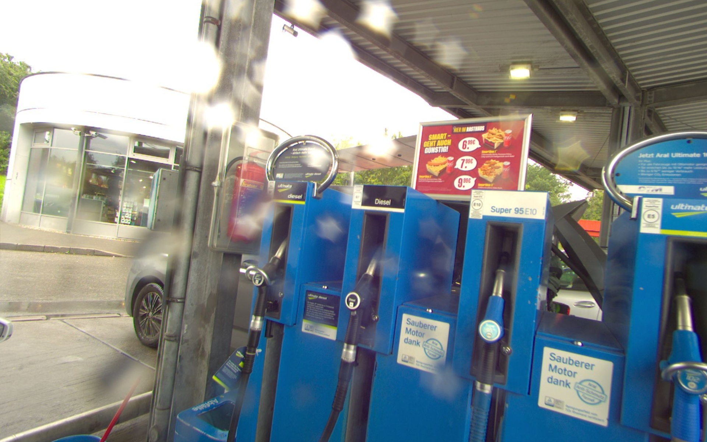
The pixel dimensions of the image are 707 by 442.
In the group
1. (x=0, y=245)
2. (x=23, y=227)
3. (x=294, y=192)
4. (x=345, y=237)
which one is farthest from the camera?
(x=23, y=227)

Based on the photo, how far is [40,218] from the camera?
43.3ft

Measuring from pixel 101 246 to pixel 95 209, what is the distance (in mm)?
4083

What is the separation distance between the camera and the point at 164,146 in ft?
45.2

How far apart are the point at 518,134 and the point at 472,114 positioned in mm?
158

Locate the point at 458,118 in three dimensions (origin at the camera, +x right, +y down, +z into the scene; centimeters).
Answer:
(35, -36, 122)

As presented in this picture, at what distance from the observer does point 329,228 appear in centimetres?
141

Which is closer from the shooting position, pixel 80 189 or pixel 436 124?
pixel 436 124

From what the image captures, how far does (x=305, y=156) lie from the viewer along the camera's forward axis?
148 centimetres

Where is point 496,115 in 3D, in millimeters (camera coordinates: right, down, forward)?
(522, -410, 1342)

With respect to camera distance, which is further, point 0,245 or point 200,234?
point 0,245

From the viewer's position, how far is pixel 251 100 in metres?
1.96

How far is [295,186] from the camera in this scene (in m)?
1.38

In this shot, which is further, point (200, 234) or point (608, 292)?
point (200, 234)

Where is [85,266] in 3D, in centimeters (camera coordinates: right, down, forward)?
(-593, 75, 799)

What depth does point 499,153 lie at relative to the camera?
1.22 metres

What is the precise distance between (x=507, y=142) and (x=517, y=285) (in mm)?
1232

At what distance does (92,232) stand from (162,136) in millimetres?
4119

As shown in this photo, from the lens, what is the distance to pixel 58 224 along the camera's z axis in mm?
13073

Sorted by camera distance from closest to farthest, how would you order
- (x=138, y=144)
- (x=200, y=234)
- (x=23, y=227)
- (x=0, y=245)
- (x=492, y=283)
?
1. (x=200, y=234)
2. (x=492, y=283)
3. (x=0, y=245)
4. (x=23, y=227)
5. (x=138, y=144)

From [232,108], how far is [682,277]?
5459 mm

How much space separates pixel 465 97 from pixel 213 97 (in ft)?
4.64

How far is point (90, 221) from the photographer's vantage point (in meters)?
12.9
